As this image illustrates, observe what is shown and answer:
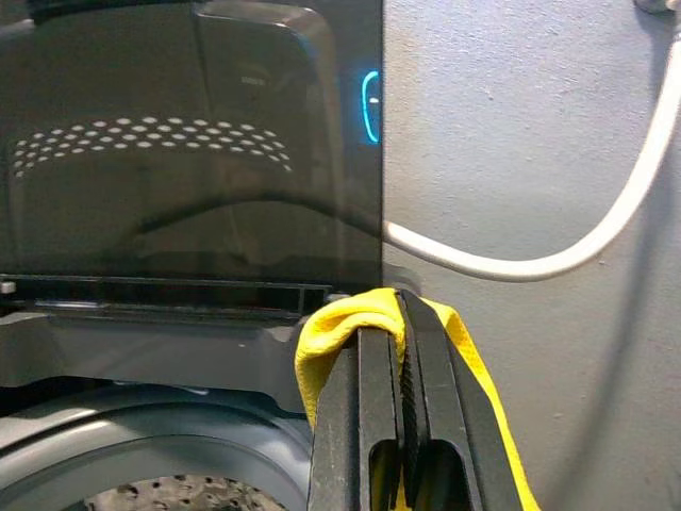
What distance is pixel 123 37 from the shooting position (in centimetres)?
34.4

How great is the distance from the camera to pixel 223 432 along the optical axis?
1.465ft

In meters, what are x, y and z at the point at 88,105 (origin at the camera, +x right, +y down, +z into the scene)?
(-0.216, -0.127, 0.368)

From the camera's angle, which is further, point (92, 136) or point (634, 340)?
point (634, 340)

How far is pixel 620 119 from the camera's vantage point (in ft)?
1.465

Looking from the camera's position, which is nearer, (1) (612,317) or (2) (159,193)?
(2) (159,193)

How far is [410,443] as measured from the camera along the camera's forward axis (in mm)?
71

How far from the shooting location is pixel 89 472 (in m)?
0.453

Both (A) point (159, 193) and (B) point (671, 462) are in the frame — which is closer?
(A) point (159, 193)

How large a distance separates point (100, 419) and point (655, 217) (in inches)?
24.99

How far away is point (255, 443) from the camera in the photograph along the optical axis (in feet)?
1.420

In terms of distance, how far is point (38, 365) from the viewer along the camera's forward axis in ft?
1.359

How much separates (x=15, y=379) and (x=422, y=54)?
0.528 meters

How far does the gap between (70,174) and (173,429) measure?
278 mm

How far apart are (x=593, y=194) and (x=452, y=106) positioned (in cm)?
18.2

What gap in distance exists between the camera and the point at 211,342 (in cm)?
37.7

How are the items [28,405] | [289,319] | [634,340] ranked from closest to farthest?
[289,319] → [28,405] → [634,340]

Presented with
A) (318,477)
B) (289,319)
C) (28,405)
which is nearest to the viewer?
(318,477)

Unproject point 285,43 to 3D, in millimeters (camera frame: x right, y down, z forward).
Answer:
(-41, -158, 322)

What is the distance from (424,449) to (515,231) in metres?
0.467

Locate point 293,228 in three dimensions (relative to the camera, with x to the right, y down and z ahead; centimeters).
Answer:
(-4.0, -2.1, 36.7)

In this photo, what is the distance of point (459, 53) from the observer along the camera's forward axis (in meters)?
0.458

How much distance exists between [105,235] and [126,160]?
8.0cm
